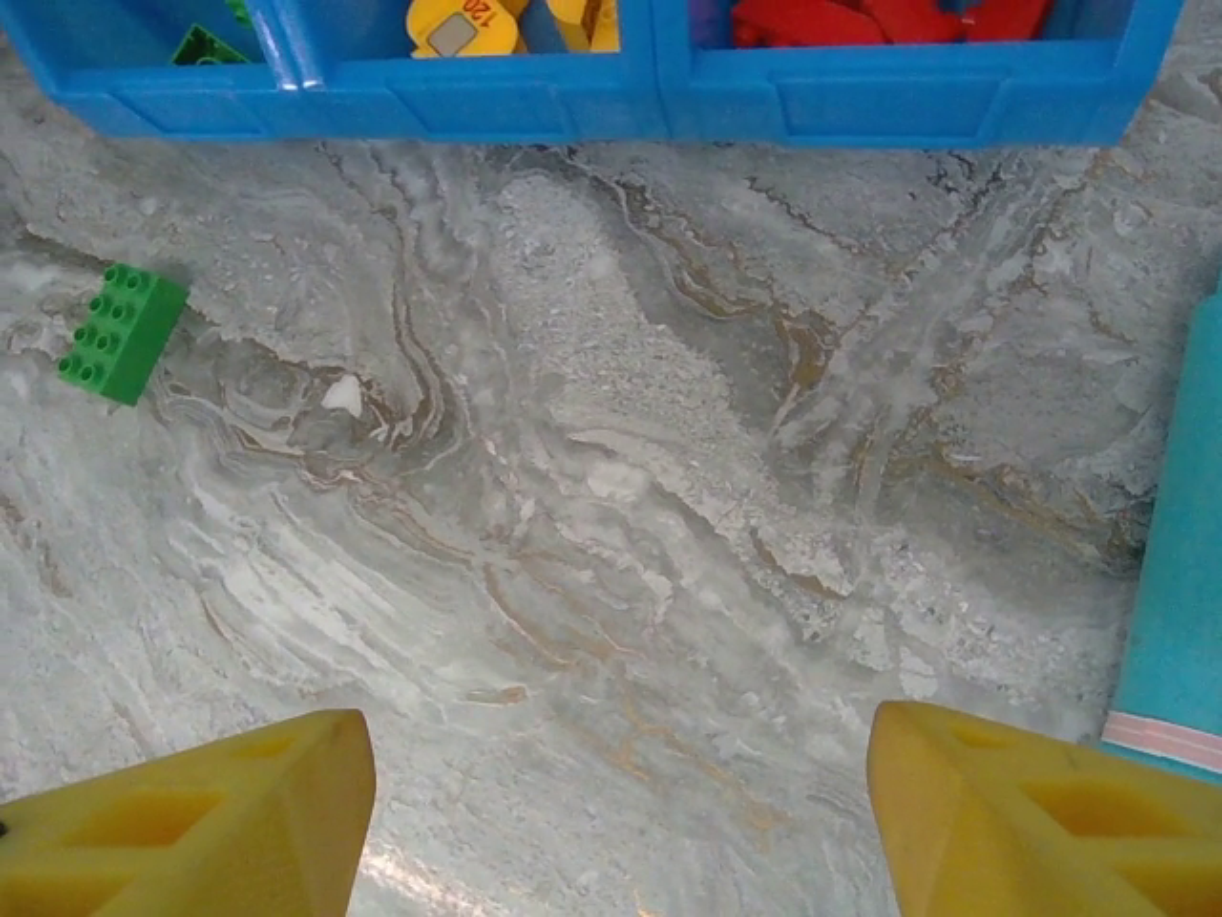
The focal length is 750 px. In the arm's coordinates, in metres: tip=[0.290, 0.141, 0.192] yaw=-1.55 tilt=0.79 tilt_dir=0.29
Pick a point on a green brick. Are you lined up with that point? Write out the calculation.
Green brick: pixel (111, 358)
Going straight down, the gripper lands at: (755, 710)
Offset right in the image ~ -0.287 m
Offset up in the image ~ 0.162 m
Image right, in the arm's axes = (cos(yaw), sin(yaw)) = (cos(-1.55), sin(-1.55)) = (0.021, -1.000)
Image up, in the arm's axes = (-sin(yaw), cos(yaw)) = (1.000, 0.021)
Move = offset right * image right + offset up * image up = -0.287 * (0.021, -1.000) + 0.162 * (1.000, 0.021) = (0.156, 0.290) m
Goal = tip + move = (0.290, 0.141) + (0.156, 0.290) = (0.446, 0.431) m
Distance to move = sqrt(0.156**2 + 0.290**2) = 0.329 m
Lined up (within 0.02 m)? 0.329 >= 0.02, so no
